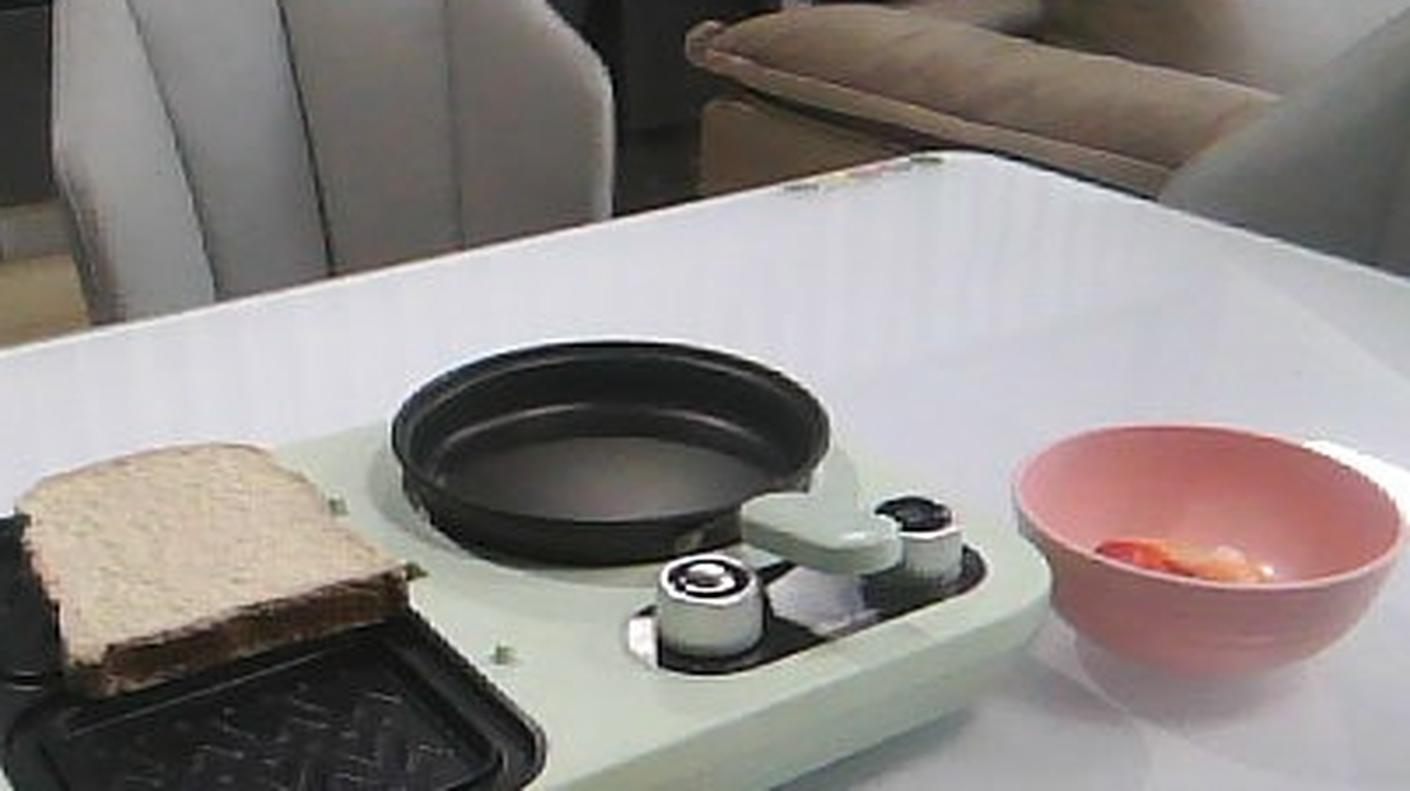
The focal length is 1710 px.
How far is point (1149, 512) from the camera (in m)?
0.68
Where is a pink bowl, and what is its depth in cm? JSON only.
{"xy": [1317, 519], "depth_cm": 64.1}
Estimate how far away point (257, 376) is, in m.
0.89
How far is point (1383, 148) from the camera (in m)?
1.12
